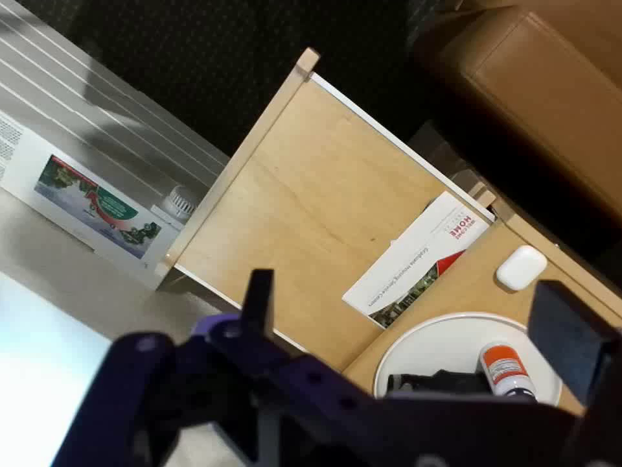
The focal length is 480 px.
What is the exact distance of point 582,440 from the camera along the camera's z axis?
0.074 metres

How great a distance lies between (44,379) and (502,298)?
67.1 centimetres

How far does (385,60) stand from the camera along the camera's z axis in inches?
48.07

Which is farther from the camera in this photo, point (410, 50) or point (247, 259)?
point (410, 50)

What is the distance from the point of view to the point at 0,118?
74.1 cm

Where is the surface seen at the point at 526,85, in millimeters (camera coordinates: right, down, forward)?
(268, -183, 586)

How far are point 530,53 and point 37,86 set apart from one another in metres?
0.800

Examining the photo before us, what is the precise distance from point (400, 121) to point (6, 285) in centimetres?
97.7

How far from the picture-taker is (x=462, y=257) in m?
0.644

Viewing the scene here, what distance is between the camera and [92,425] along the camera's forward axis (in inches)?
3.28

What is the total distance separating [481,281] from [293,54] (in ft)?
2.739

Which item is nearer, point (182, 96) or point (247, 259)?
point (247, 259)

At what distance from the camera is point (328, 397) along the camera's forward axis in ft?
0.282

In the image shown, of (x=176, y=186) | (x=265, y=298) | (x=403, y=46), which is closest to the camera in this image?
(x=265, y=298)

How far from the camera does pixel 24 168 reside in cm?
77.1

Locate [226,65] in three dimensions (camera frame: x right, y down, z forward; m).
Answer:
(-0.221, -0.439, 1.253)

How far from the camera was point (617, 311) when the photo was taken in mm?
630
